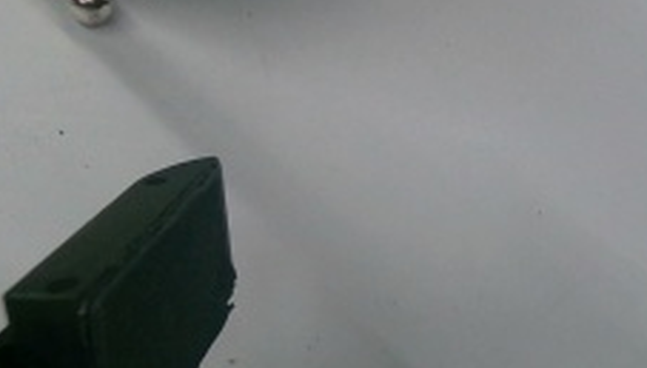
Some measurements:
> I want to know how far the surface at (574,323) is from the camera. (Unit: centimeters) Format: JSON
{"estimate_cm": 14.9}
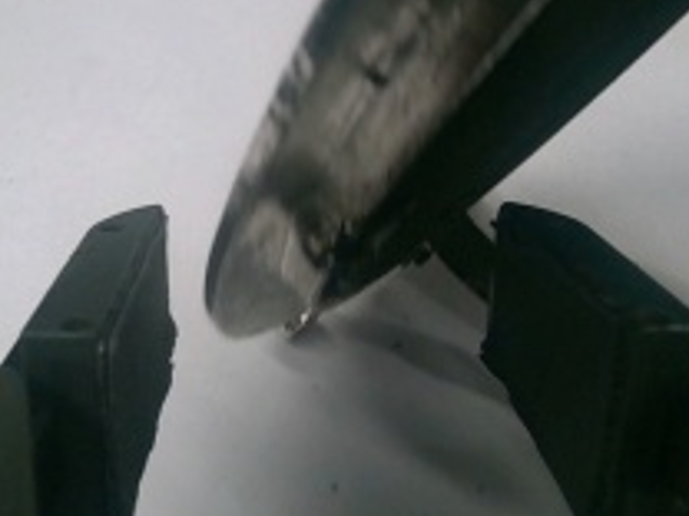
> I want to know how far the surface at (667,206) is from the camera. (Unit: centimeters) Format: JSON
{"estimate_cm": 19.0}
